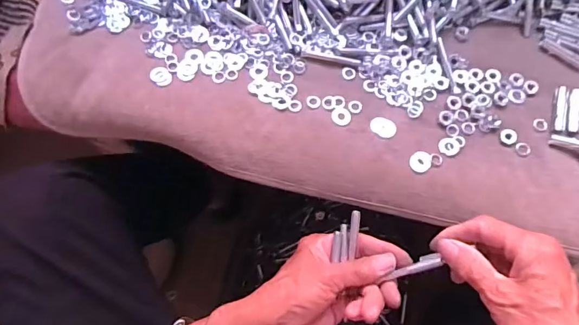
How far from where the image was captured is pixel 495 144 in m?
0.384

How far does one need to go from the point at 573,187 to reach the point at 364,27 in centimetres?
23.7

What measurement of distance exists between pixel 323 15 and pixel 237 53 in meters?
0.091

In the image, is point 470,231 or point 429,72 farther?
point 429,72

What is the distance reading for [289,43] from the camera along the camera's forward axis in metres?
0.403

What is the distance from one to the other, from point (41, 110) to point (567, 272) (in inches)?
17.57

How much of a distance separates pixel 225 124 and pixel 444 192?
203 millimetres

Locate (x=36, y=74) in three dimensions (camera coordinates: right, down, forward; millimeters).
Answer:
(-235, -82, 391)

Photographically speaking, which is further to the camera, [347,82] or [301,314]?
[347,82]

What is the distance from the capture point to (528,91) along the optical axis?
397mm

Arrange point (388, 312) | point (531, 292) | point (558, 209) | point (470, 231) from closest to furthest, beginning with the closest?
1. point (531, 292)
2. point (470, 231)
3. point (558, 209)
4. point (388, 312)

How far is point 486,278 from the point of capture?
0.956 feet

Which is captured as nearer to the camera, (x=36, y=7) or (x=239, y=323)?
(x=239, y=323)

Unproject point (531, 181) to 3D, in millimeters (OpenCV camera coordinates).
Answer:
(214, 17, 372)

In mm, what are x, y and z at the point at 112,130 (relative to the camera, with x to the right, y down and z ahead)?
(-164, -30, 390)

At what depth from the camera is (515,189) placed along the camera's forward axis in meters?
0.370

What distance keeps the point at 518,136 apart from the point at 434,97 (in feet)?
0.271

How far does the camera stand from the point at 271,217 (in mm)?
697

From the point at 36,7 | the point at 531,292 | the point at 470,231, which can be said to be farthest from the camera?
the point at 36,7

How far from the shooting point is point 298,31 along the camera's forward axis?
404 millimetres

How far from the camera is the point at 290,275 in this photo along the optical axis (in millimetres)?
328

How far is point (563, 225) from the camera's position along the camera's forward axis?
14.04 inches

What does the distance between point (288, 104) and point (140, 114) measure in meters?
0.135
